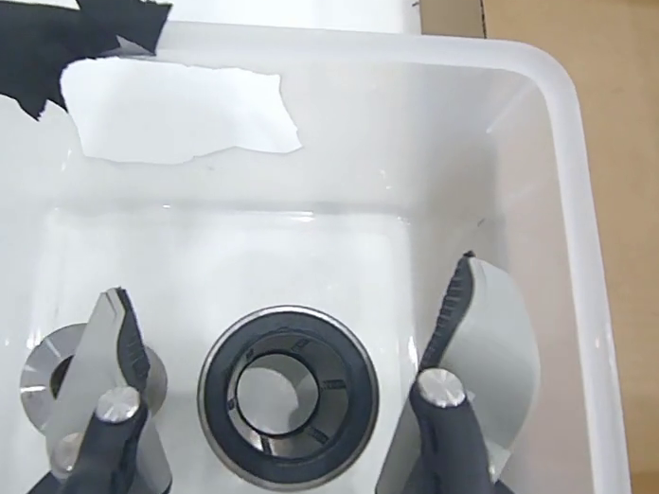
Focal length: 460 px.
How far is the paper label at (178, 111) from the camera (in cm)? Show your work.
Actual size ≈ 7.1 cm
Endpoints: (67, 111), (287, 111)
Apparent size = 287 - 67 = 220 px
Depth = focal length × actual size / apparent size = 460 × 7.1 / 220 = 14.8 cm
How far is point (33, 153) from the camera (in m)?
0.169
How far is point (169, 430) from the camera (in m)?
0.190
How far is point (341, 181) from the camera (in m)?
0.192
